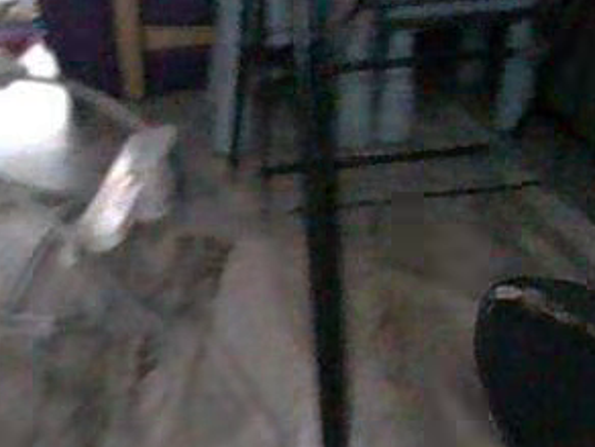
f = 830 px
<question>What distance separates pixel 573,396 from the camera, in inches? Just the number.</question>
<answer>3.4</answer>
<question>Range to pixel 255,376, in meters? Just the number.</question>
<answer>1.132</answer>
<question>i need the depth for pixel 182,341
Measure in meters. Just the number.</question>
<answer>1.179</answer>
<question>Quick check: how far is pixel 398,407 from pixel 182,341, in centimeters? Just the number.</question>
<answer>31.7</answer>
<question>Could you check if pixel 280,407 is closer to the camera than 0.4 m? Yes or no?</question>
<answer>no</answer>
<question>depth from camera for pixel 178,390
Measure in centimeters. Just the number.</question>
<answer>110.3</answer>
